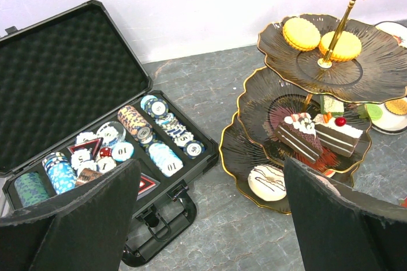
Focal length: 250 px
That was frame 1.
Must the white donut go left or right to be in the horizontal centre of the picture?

Left

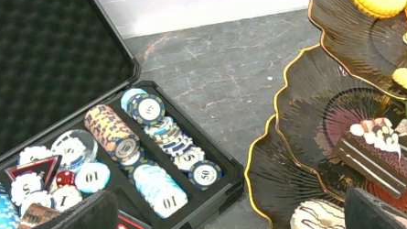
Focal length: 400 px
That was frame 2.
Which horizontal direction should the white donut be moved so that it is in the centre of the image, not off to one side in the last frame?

Left

